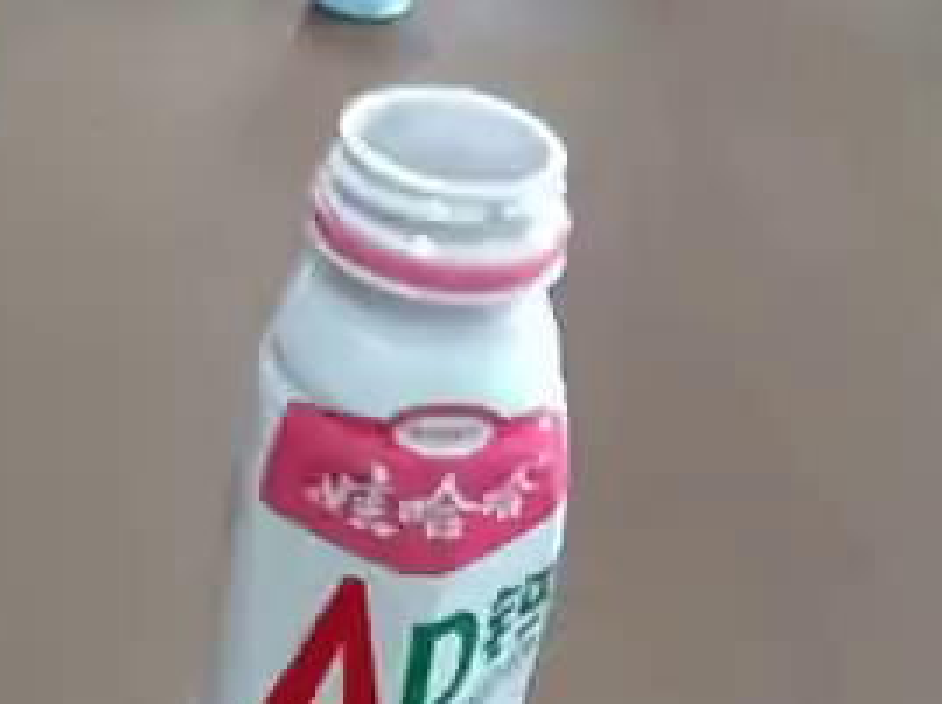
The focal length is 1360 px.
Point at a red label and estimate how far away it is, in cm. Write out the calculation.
Location: (425, 488)
Endpoints: (260, 488), (561, 494)
Size in the image = sqrt((561 - 260)**2 + (494 - 488)**2) = 301 px
Real size ~ 5.0 cm
Depth = focal length * real size / size in the image = 1360 * 5.0 / 301 = 22.6 cm
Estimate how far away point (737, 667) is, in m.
0.398
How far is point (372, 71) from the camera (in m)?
0.721
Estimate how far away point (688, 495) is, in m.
0.461
